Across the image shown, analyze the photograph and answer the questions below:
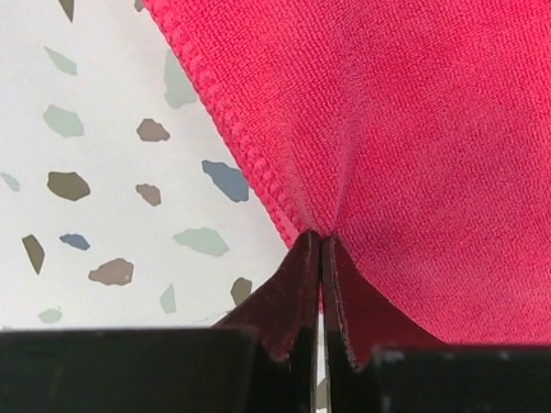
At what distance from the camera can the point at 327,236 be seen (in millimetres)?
141

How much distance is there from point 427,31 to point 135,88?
0.094m

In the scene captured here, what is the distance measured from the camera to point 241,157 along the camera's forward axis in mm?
148

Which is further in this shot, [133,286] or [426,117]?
[133,286]

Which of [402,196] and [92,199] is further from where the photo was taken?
[92,199]

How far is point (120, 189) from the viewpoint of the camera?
0.612 feet

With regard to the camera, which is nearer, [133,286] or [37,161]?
[37,161]

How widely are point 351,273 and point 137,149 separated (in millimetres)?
100

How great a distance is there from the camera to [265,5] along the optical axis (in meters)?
0.133

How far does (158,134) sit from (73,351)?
0.474 ft

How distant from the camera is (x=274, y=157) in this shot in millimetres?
145

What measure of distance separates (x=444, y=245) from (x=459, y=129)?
37mm

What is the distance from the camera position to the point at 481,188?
0.145m

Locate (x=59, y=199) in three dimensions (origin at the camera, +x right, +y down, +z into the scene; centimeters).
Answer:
(-8.0, -0.3, 19.4)

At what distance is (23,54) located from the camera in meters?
0.168

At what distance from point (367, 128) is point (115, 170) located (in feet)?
0.306

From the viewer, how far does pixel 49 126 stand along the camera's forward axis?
18.0 centimetres

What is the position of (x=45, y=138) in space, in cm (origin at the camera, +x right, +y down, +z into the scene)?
(-8.0, -2.4, 18.2)

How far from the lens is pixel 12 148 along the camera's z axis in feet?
0.614

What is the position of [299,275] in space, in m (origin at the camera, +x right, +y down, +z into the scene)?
(0.005, 0.015, 0.107)

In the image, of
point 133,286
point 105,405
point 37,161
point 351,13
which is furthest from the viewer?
point 133,286

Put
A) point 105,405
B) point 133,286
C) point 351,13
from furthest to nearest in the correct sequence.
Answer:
1. point 133,286
2. point 351,13
3. point 105,405

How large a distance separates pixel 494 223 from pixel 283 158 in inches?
2.66
